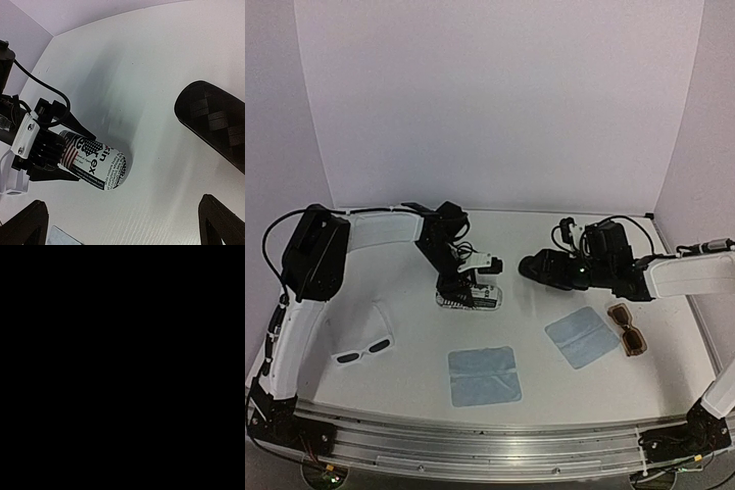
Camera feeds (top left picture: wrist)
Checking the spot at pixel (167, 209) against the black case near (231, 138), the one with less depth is the black case near (231, 138).
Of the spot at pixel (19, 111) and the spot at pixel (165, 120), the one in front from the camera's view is the spot at pixel (19, 111).
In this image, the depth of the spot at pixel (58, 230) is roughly 27 cm.
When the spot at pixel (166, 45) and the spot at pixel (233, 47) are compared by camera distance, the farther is the spot at pixel (166, 45).
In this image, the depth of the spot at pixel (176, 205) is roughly 19 cm.
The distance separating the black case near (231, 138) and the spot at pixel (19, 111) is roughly 26 cm.
